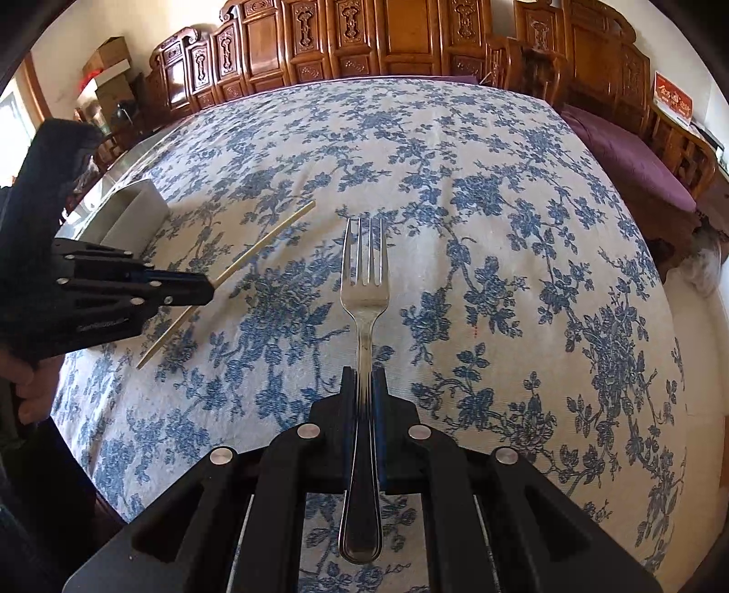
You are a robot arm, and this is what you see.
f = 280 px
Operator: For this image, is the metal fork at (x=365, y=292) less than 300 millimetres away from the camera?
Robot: yes
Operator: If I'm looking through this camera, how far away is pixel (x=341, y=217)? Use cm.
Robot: around 22.0 centimetres
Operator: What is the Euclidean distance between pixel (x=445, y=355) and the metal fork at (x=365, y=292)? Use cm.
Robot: around 5.7 centimetres
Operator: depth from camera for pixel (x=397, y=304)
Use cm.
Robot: around 17.1 centimetres
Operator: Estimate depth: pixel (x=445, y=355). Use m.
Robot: around 0.150 metres
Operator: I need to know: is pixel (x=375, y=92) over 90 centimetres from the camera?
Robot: no
